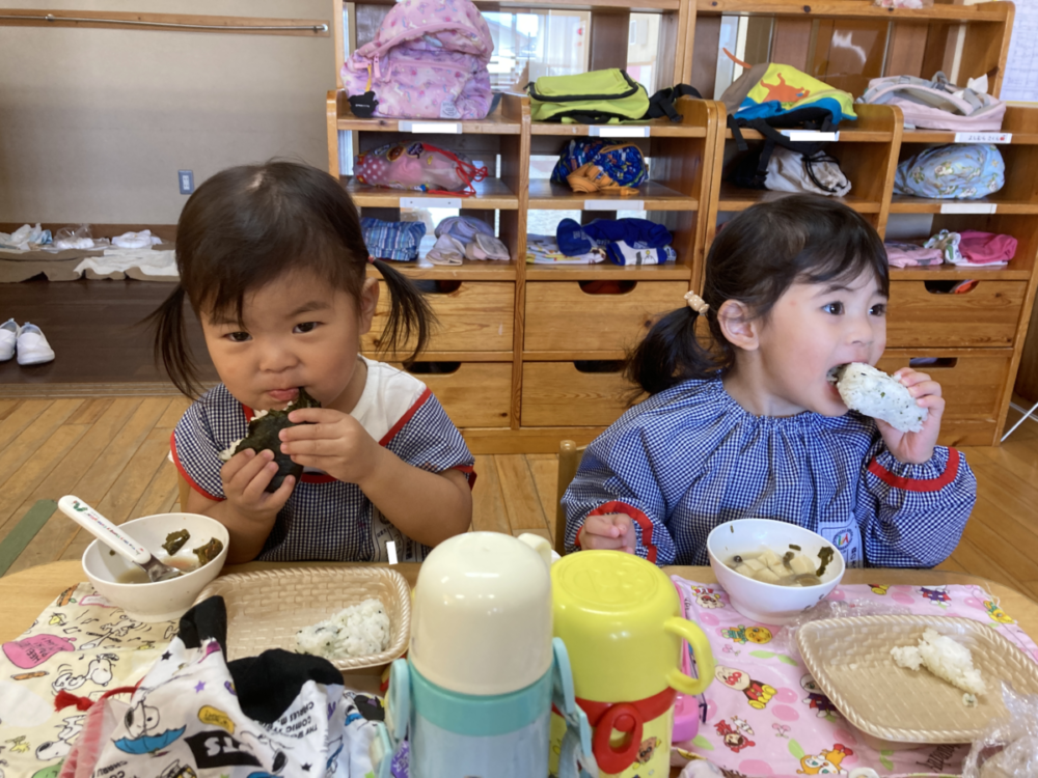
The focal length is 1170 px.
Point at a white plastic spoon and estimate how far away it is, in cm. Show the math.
Position in the image: (115, 538)
Endpoints: (60, 499), (176, 577)
Apparent size = sqrt((176 - 60)**2 + (577 - 499)**2) = 140 px
True size ~ 11.4 cm
Depth = focal length * true size / apparent size = 1170 * 11.4 / 140 = 95.3 cm
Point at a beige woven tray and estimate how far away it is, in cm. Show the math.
Position in the image: (305, 606)
Endpoints: (197, 602), (409, 608)
Apparent size = sqrt((409 - 197)**2 + (608 - 602)**2) = 212 px
True size ~ 17.3 cm
Depth = focal length * true size / apparent size = 1170 * 17.3 / 212 = 95.5 cm
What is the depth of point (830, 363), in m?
1.147
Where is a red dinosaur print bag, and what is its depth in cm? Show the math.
Position in the image: (783, 109)
Endpoints: (725, 105), (854, 113)
Apparent size = sqrt((854 - 725)**2 + (113 - 105)**2) = 129 px
True size ~ 25.6 cm
Depth = focal length * true size / apparent size = 1170 * 25.6 / 129 = 232.2 cm
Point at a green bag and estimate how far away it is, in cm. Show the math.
Position in the image: (588, 98)
Endpoints: (529, 99), (648, 96)
Apparent size = sqrt((648 - 529)**2 + (99 - 96)**2) = 119 px
True size ~ 22.6 cm
Depth = focal length * true size / apparent size = 1170 * 22.6 / 119 = 222.2 cm
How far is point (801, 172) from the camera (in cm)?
240.8
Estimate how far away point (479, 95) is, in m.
2.230
